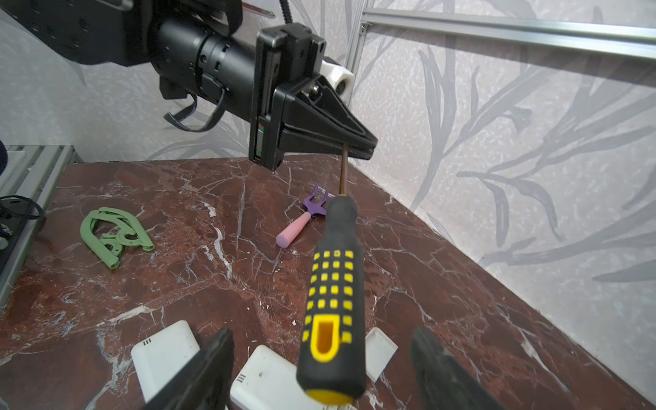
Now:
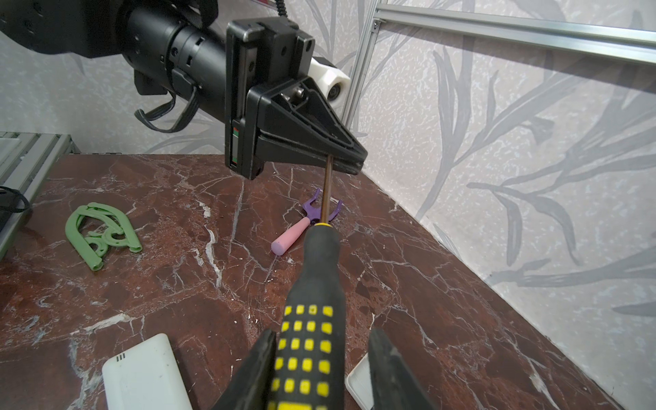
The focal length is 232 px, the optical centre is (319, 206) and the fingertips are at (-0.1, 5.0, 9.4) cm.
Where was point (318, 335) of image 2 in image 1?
[342, 270]
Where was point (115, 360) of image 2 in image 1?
[142, 345]
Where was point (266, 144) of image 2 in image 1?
[289, 136]
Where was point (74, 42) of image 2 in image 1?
[114, 52]
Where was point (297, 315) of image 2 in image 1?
[324, 258]
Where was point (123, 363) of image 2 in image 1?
[150, 346]
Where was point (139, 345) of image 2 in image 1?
[162, 331]
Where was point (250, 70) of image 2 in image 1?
[275, 72]
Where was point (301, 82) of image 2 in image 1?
[315, 80]
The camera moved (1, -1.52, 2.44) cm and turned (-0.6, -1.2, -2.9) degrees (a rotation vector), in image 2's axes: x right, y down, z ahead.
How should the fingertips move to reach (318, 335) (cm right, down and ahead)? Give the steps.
Match in image 1: (342, 270)
Lens distortion: small
With the camera's turn undone = (342, 270) rotated by (0.6, 1.2, 2.9) degrees = (344, 269)
Disparity in y = 269 - 335 = -66 px
Pixels from centre = 269 - 206 = 63 px
Depth = (focal length × move down - pixels from centre × move ahead) / disparity = (232 × (-1.52) - 63 × 2.44) / (-66) = (-352.64 - 153.72) / (-66) = -506.36 / (-66) = 7.7 cm
Right of the camera ≈ 0.0 cm
Down from the camera ≈ 4.0 cm
Offset = (right, down, depth) - fingertips = (0.0, 4.0, 7.7) - (-0.1, 5.0, 9.4) = (0.1, -1.0, -1.7) cm
Between the fingers? maybe
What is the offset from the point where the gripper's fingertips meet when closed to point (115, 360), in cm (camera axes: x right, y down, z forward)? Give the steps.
Match in image 1: (142, 345)
Lens distortion: small
With the camera's turn undone = (142, 345) rotated by (0.6, 1.2, 2.9) degrees = (144, 331)
Disparity in x = 144 - 115 = 29 px
Pixels from centre = 144 - 319 = -175 px
Depth = (focal length × move right - pixels from centre × move ahead) / disparity = (232 × 1 - (-175) × 2.44) / 29 = (232 - (-427)) / 29 = 659 / 29 = 22.7 cm
Right of the camera ≈ -20.1 cm
Down from the camera ≈ 14.2 cm
Offset = (right, down, depth) - fingertips = (-20.1, 14.2, 22.7) - (-0.1, 5.0, 9.4) = (-20.0, 9.2, 13.3) cm
Between the fingers? no
